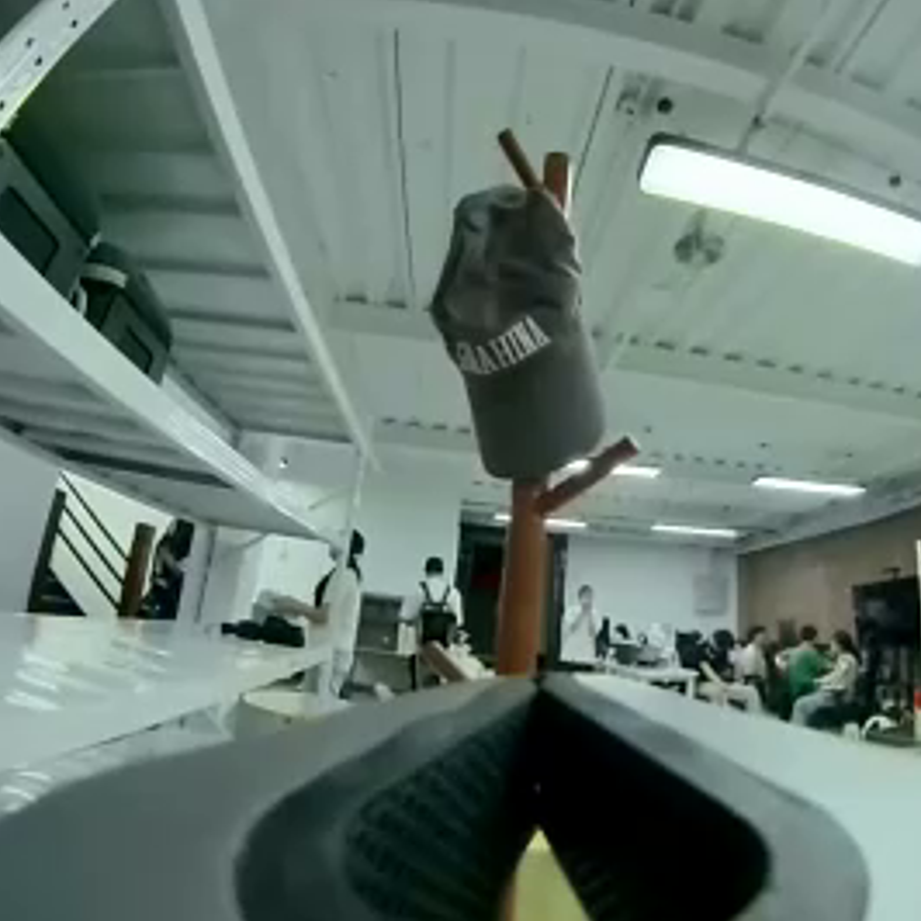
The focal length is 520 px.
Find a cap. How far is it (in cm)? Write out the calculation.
Pixel: (507, 296)
Edges: (489, 192), (536, 476)
Size in the image = sqrt((536 - 489)**2 + (476 - 192)**2) = 288 px
Physical size ~ 23.2 cm
Depth = focal length * physical size / size in the image = 520 * 23.2 / 288 = 41.9 cm
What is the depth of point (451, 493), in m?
5.565
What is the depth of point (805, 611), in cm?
483.0
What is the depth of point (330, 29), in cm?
137.2
